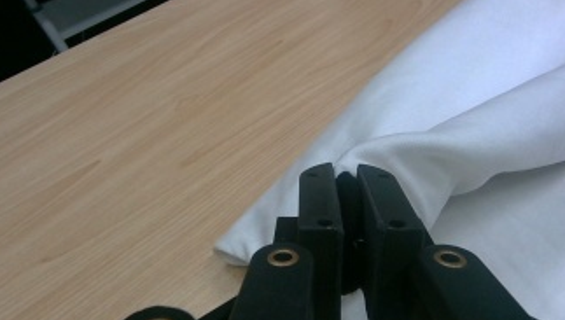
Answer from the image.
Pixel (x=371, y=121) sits 0.19 meters from the camera.
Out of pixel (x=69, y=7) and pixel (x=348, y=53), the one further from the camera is pixel (x=69, y=7).
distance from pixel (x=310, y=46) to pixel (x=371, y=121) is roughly 0.15 meters
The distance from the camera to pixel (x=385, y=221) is 0.07 meters.
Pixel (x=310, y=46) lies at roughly 0.32 meters from the camera.
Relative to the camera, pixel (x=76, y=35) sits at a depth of 1.75 meters.
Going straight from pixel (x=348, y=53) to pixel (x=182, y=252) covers 0.20 meters.
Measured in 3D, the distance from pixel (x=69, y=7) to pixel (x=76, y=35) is 0.15 meters.
